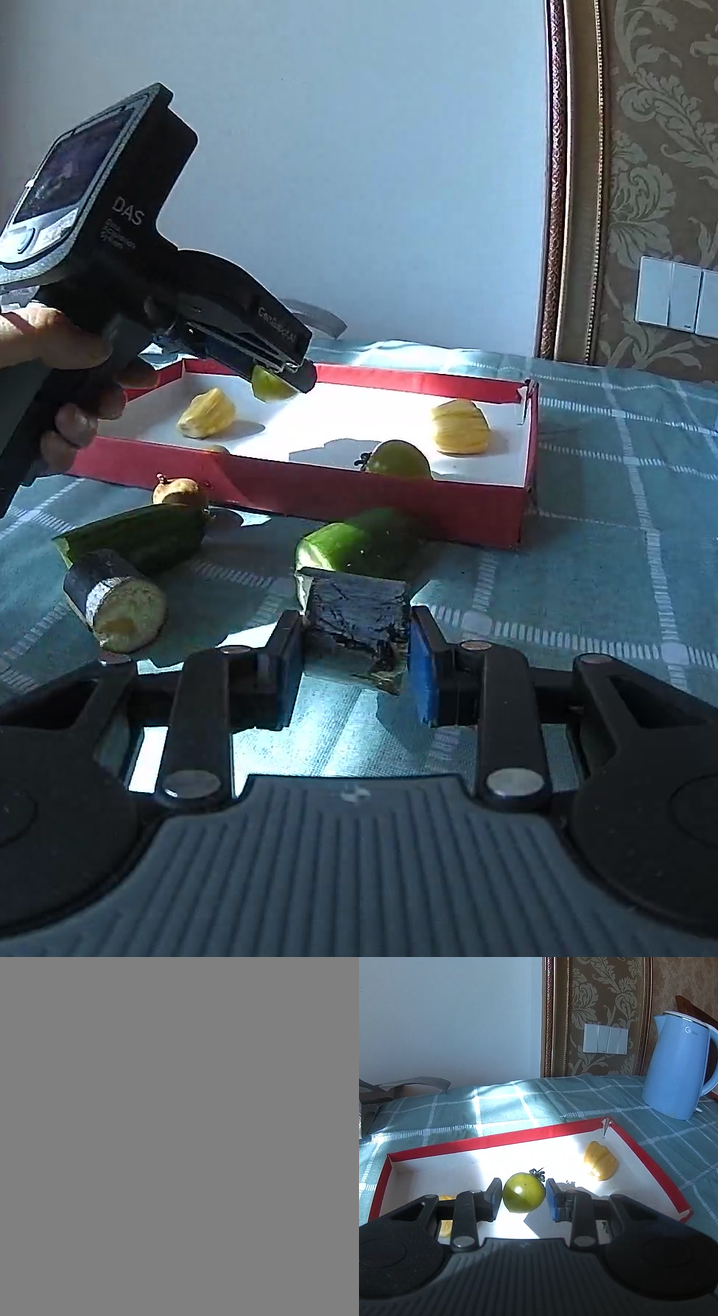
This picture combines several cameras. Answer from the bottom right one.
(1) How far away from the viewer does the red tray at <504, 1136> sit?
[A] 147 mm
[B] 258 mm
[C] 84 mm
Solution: B
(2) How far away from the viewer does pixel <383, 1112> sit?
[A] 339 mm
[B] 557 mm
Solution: A
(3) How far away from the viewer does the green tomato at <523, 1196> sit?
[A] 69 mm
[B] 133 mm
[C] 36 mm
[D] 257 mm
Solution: B
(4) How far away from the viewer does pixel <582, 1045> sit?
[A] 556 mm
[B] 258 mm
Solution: A
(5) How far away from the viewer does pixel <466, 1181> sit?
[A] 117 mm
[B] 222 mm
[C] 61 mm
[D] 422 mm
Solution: B
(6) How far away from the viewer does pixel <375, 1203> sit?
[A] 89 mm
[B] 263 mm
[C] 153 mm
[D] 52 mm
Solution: C
